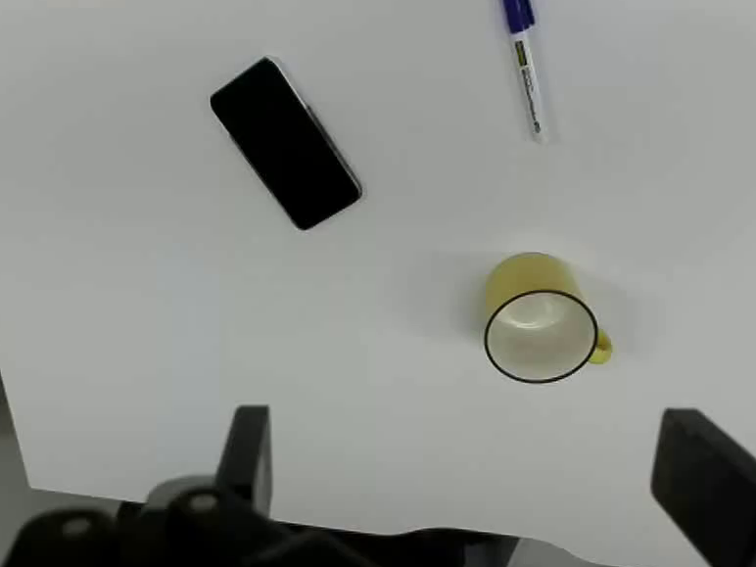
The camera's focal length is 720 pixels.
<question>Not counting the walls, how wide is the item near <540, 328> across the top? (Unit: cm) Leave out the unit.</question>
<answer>10</answer>
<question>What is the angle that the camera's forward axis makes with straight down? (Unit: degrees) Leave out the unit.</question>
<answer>29</answer>
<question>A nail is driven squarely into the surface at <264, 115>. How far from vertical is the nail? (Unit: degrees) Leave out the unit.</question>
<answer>1</answer>
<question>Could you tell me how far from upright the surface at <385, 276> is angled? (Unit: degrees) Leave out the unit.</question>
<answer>90</answer>
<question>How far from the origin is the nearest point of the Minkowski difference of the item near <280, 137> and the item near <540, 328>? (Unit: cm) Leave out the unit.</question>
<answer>14</answer>
